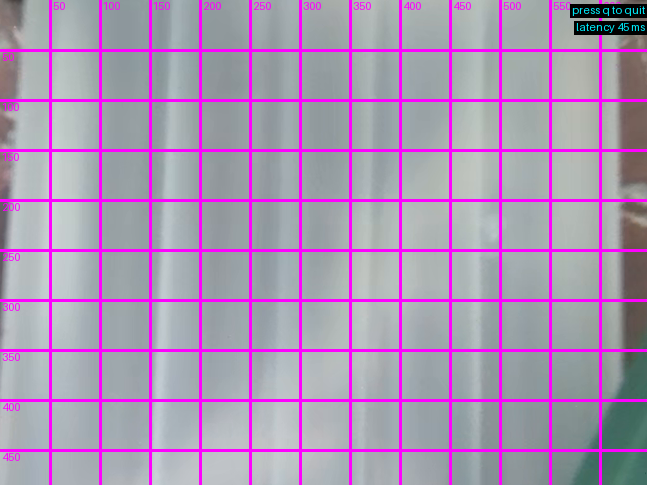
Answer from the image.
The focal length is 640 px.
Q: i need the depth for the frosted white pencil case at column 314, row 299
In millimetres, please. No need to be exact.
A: 95 millimetres
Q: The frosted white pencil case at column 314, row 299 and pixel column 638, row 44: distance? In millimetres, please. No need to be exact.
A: 66 millimetres
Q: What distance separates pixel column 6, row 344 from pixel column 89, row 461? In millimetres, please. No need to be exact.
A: 20 millimetres
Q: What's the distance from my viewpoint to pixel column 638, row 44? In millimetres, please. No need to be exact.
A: 108 millimetres
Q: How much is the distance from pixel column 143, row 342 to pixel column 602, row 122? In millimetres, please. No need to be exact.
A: 77 millimetres
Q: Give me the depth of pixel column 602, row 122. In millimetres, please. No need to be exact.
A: 104 millimetres
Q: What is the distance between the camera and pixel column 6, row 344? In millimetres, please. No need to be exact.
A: 93 millimetres
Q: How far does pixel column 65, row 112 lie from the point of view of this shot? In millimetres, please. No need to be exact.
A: 100 millimetres
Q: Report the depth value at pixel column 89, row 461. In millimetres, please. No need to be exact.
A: 89 millimetres
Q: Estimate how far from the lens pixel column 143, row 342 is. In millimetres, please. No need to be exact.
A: 91 millimetres
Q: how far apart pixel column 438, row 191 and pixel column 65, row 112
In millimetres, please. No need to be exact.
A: 57 millimetres
